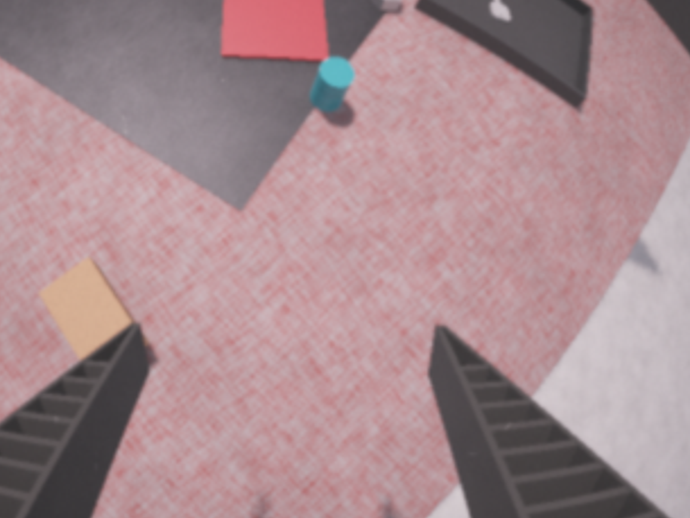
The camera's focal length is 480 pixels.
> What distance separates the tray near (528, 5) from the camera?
About 53 cm
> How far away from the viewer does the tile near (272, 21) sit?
About 42 cm
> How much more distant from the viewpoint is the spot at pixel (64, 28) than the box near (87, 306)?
About 7 cm
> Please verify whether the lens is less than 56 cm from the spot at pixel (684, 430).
Nope
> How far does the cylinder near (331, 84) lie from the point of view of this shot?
About 37 cm
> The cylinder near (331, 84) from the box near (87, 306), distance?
About 25 cm
